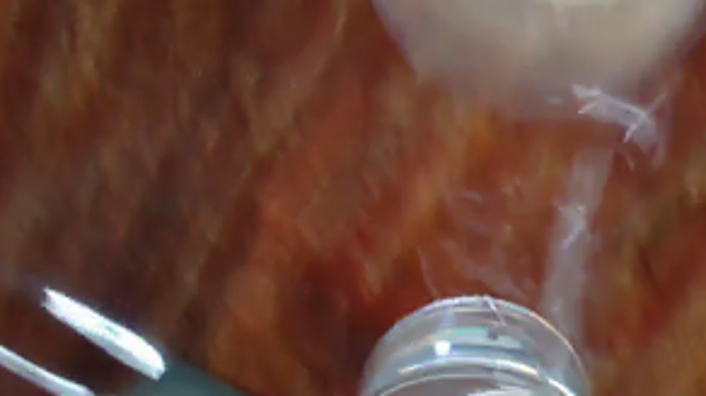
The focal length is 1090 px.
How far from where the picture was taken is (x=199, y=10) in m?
0.423

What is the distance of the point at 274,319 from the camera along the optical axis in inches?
18.51

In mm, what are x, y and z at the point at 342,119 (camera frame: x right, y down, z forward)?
(-4, -30, 423)

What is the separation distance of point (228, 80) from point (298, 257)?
0.077 m

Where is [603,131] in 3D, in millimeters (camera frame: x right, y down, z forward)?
(91, -24, 394)

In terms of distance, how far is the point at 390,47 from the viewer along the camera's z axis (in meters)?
0.406

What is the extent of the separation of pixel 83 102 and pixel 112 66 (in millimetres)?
22

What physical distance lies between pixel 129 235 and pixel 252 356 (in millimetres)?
73

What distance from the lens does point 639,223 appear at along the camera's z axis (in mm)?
403

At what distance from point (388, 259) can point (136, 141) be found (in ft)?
0.366

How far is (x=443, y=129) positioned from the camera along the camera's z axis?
1.351 feet

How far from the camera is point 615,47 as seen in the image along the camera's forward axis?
28.4cm

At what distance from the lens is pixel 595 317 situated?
424mm

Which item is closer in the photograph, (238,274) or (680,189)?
(680,189)

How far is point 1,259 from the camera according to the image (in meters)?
0.500

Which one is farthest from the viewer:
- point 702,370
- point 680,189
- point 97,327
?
point 97,327

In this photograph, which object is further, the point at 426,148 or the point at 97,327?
the point at 97,327

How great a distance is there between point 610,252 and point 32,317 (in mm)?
263

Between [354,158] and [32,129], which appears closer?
[354,158]

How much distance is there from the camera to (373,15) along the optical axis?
40.3cm

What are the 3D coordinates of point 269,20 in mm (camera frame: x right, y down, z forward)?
(-30, -65, 416)

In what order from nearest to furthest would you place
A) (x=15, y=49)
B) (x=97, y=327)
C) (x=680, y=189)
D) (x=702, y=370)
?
1. (x=680, y=189)
2. (x=702, y=370)
3. (x=15, y=49)
4. (x=97, y=327)

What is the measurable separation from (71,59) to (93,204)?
0.062m
